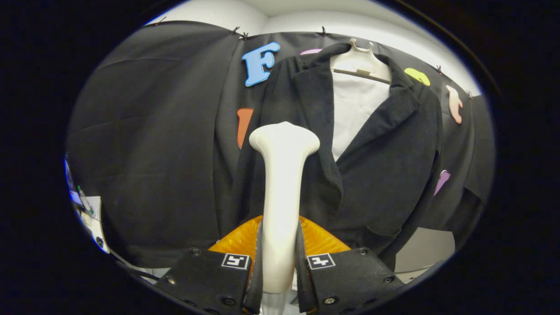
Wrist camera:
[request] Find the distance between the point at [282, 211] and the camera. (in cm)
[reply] It's about 11.5 cm away.
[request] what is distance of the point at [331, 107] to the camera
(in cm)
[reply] The camera is 22.3 cm from the point at [331, 107].
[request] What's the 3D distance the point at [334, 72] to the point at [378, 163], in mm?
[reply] Just about 217 mm.
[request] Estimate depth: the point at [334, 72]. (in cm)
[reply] Looks like 22.8 cm.
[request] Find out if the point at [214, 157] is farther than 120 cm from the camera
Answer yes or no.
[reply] No
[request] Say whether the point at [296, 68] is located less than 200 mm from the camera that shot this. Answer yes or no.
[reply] No
